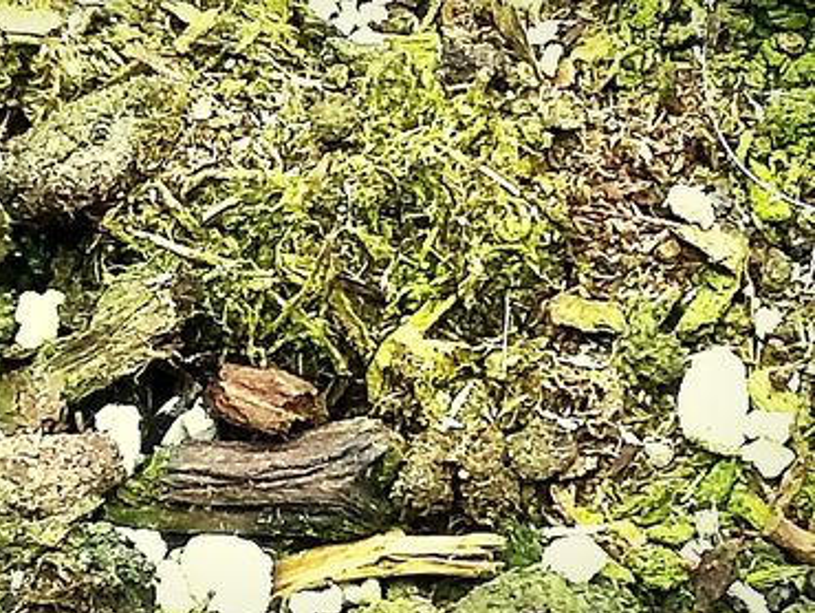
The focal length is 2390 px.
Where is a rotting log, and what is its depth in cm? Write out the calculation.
Location: (269, 486)
Edges: (109, 503), (393, 475)
Size in pixels = sqrt((393 - 109)^2 + (503 - 475)^2) = 285 px
Real size: about 1.1 cm
Distance from the camera = focal length * real size / size in pixels = 2390 * 1.1 / 285 = 9.2 cm
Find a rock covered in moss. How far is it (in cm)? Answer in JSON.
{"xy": [27, 477], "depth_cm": 9.5}
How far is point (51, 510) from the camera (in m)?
0.094
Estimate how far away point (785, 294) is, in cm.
9.9
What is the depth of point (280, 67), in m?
0.107
